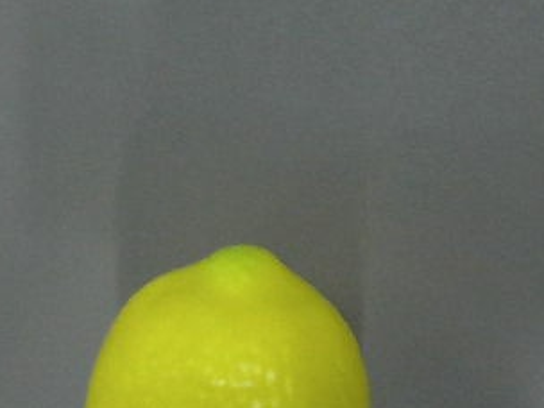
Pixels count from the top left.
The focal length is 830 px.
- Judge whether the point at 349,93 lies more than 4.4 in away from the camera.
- yes
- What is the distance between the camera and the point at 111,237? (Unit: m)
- 0.223 m, roughly.
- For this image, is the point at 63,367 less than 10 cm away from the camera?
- no
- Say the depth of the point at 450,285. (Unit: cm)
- Close to 21.2 cm.
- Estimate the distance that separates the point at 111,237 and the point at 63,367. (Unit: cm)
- Looks like 4.0 cm.
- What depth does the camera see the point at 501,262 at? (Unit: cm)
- 20.8 cm.
